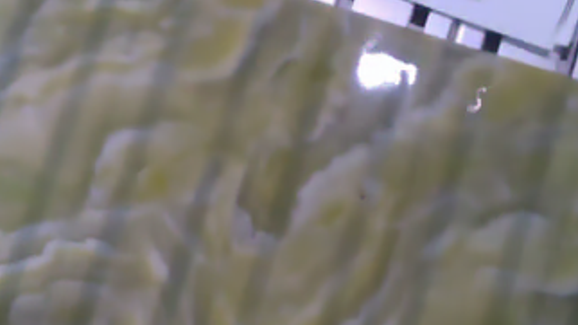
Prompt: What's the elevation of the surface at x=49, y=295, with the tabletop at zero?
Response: Its height is 0.0 centimeters.

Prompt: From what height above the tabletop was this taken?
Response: The camera is at 41.1 centimeters.

